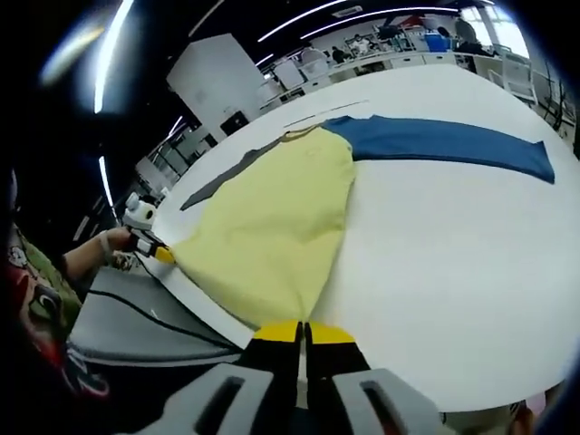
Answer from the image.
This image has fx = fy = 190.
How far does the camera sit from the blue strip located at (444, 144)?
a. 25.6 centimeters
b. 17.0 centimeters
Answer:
b.
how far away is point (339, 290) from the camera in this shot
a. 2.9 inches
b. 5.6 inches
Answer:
b.
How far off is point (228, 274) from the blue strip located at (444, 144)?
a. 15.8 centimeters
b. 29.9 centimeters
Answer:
b.
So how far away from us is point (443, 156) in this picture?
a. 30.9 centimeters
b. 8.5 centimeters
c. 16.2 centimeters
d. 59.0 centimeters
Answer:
c.
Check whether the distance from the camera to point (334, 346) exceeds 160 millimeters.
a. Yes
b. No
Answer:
b.
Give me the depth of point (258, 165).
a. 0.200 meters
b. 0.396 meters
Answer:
b.
